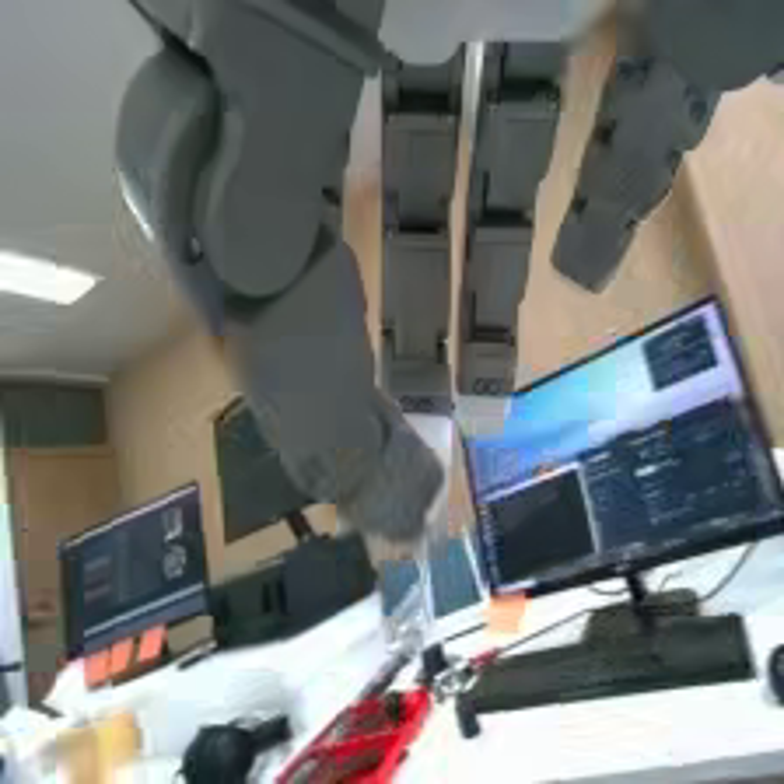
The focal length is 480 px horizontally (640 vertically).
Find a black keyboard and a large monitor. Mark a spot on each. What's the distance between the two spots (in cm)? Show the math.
Black keyboard: at (694, 652), depth ~ 67.7 cm
Large monitor: at (649, 449), depth ~ 87.9 cm
Gap across the image ~ 20.4 cm
Depth gap = 87.9 - 67.7 = 20.2 cm
Distance = sqrt(gap across the image**2 + depth gap**2) = sqrt(20.4**2 + 20.2**2) = 28.7 cm
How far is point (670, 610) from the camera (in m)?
0.840
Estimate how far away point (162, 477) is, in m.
4.007
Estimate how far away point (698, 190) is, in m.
2.214
